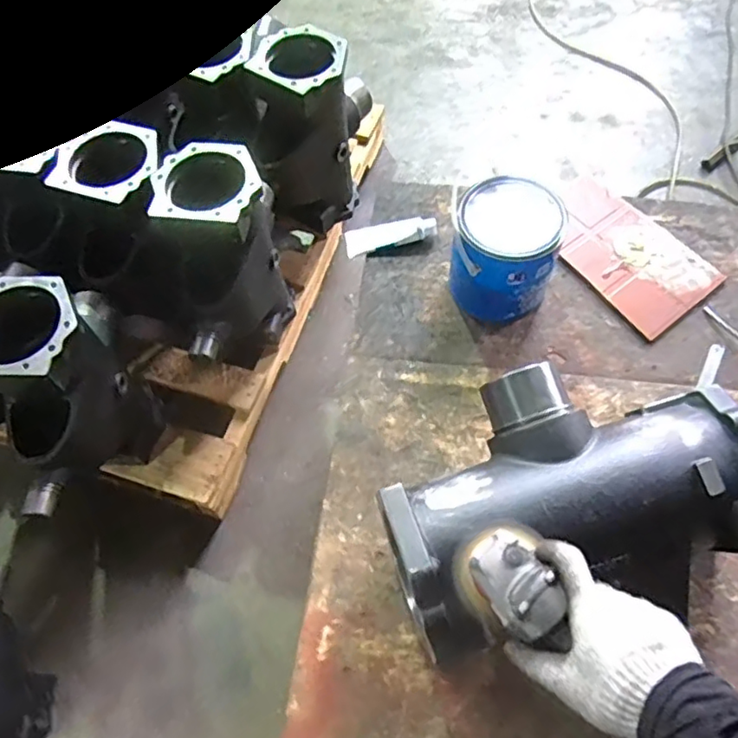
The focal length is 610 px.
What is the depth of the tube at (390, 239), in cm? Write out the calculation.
Endpoints: (345, 246), (437, 223)
True size ~ 16.0 cm
Size in pixels = sqrt((437 - 345)**2 + (246 - 223)**2) = 95 px
Depth = focal length * true size / size in pixels = 610 * 16.0 / 95 = 102.7 cm
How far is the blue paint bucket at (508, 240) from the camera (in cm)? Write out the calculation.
Endpoints: (506, 175), (506, 323)
True size ~ 22.5 cm
Size in pixels = 323 - 175 = 148 px
Depth = focal length * true size / size in pixels = 610 * 22.5 / 148 = 92.7 cm
